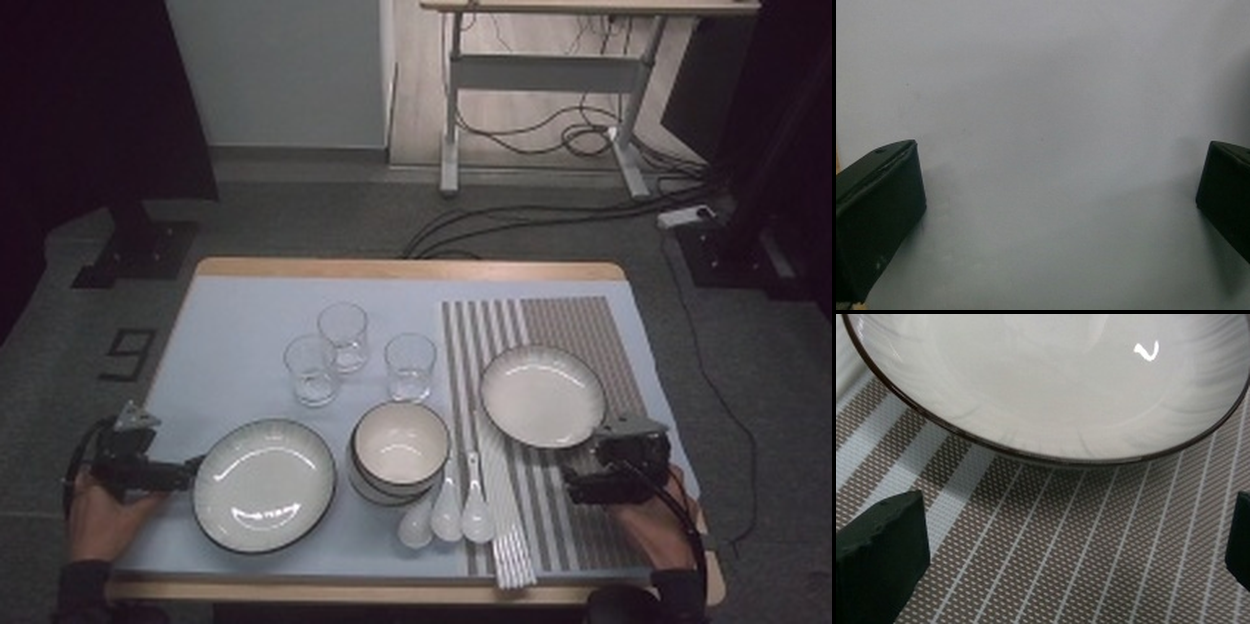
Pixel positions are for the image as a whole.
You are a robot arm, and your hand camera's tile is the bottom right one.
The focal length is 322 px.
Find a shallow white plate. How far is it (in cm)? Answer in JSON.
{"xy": [1053, 375], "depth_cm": 15.7}
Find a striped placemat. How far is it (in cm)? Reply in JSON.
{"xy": [1090, 552], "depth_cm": 12.6}
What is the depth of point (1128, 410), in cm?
14.8
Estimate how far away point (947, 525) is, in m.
0.123
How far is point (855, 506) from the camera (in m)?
0.121
